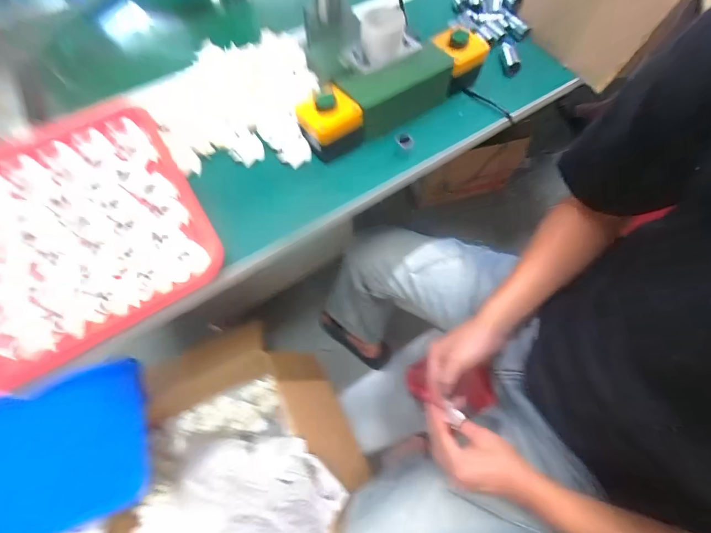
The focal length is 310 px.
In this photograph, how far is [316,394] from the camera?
0.701 m

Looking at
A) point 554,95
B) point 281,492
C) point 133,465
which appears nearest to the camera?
point 554,95

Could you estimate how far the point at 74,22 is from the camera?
716mm

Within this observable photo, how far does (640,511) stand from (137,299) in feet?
1.910

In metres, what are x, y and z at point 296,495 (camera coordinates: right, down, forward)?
(-0.113, 0.442, 0.600)

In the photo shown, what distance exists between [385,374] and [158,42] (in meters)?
1.148

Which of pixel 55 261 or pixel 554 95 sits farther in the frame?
pixel 554 95

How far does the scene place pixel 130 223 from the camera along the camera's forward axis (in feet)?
1.224

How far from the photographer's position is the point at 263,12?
44.40 inches

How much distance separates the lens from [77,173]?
0.405 meters

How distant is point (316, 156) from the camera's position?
1.431ft

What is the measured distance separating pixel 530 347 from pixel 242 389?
0.683 m

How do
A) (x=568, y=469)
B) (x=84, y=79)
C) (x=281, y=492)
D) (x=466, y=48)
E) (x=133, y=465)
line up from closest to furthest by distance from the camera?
1. (x=568, y=469)
2. (x=466, y=48)
3. (x=281, y=492)
4. (x=133, y=465)
5. (x=84, y=79)

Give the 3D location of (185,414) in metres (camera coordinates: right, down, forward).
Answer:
(-0.413, 0.359, 0.755)

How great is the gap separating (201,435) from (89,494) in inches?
8.76

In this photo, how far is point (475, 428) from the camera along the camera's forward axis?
1.306 ft

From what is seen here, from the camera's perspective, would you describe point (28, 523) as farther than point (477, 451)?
Yes

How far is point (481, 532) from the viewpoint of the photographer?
15.52 inches

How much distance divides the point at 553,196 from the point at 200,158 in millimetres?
1317

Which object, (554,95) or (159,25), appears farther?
(159,25)

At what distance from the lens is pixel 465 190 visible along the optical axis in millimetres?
1269

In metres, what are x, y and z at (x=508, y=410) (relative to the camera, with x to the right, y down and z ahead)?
(0.220, 0.207, 0.448)

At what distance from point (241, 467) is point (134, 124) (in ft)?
2.044
